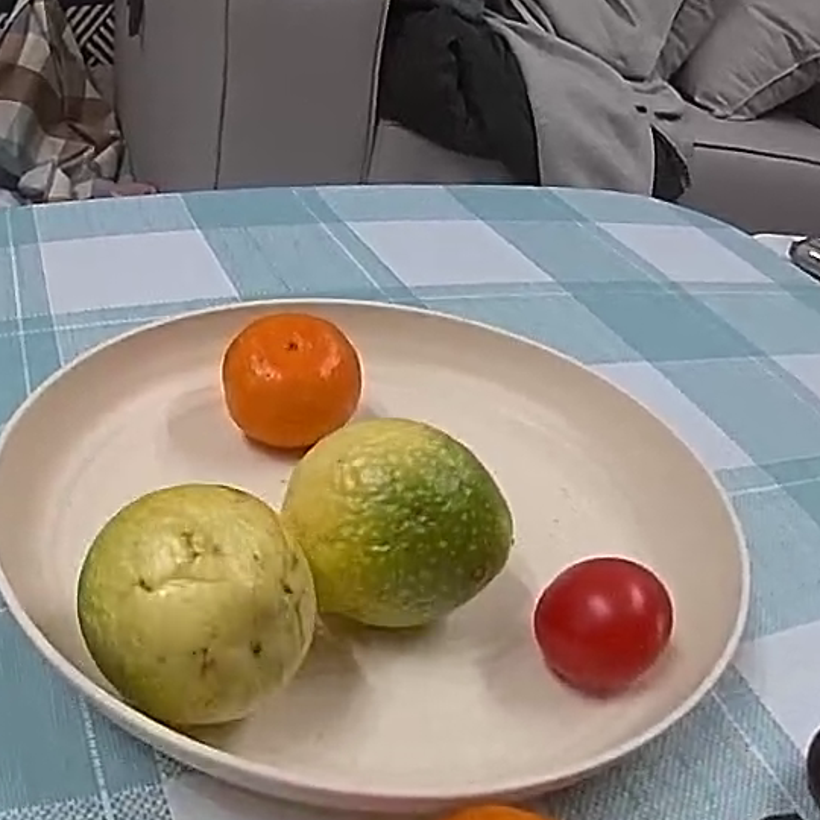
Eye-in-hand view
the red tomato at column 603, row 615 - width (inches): 1.3
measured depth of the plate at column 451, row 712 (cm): 20.9
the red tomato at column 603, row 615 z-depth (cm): 20.4
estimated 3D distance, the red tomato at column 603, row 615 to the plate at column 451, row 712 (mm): 41
